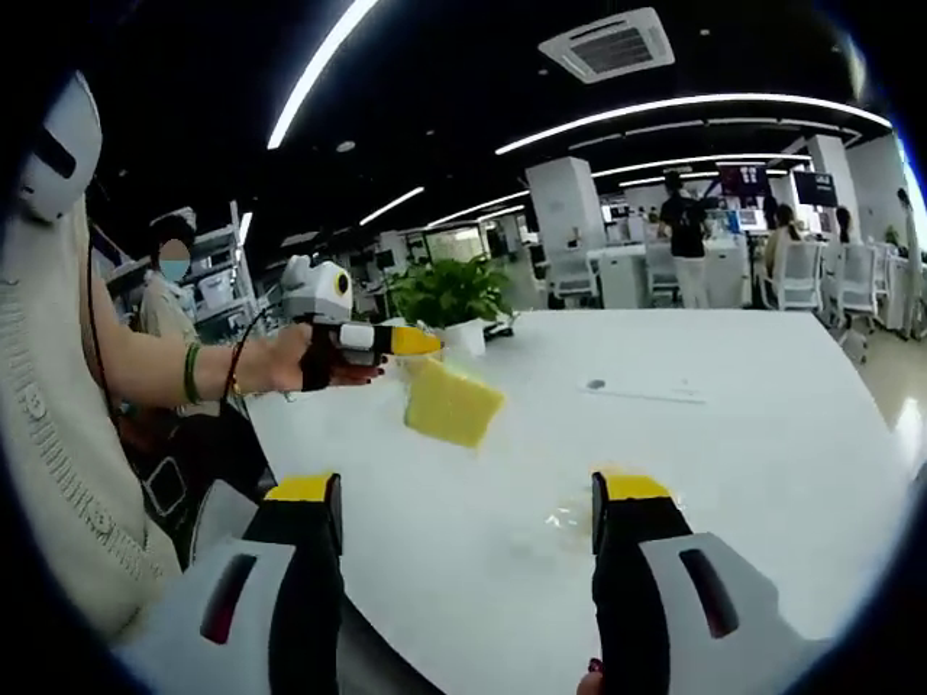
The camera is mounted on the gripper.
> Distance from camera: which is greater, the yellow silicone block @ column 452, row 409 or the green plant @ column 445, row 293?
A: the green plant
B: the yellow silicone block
A
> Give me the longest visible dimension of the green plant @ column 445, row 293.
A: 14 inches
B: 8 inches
A
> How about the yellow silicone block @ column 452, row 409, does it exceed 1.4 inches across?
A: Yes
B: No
A
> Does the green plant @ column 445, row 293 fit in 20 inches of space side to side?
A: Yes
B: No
A
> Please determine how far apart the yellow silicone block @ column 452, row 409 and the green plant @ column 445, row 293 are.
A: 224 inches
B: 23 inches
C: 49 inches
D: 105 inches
B
